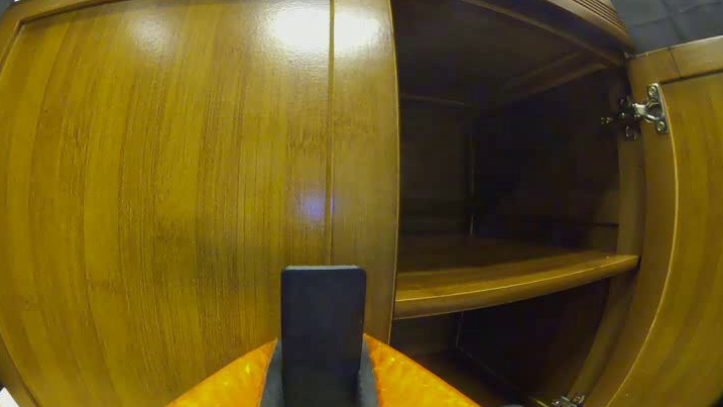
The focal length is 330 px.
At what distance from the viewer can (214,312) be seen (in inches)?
5.34

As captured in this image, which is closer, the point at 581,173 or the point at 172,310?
the point at 172,310

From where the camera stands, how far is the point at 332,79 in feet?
0.481

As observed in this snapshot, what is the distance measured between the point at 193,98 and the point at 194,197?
54 millimetres

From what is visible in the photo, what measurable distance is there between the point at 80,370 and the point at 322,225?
7.14 inches

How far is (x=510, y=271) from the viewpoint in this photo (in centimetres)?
23.6

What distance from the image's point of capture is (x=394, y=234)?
0.158m

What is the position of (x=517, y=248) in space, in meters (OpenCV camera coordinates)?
(0.185, 0.060, 0.345)

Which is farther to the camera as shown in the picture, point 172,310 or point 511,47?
point 511,47

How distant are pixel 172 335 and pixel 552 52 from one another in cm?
38.6

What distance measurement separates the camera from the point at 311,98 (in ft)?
0.479

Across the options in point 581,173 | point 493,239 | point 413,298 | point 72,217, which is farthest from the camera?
point 493,239

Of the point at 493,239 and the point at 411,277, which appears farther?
the point at 493,239

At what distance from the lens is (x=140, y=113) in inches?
4.77

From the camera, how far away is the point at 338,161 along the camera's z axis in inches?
5.84

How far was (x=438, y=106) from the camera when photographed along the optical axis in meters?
0.525

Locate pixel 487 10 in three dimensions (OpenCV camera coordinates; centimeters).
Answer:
(10.1, -16.1, 18.8)

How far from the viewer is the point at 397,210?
159 mm

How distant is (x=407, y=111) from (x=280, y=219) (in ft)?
1.397

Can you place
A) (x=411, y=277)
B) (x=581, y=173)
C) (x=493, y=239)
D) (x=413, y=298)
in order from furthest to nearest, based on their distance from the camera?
(x=493, y=239) → (x=581, y=173) → (x=411, y=277) → (x=413, y=298)

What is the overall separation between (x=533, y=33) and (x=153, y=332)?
1.180 ft

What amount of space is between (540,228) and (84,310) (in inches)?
18.60

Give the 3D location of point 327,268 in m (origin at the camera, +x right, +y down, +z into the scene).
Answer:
(-0.013, 0.028, 0.119)
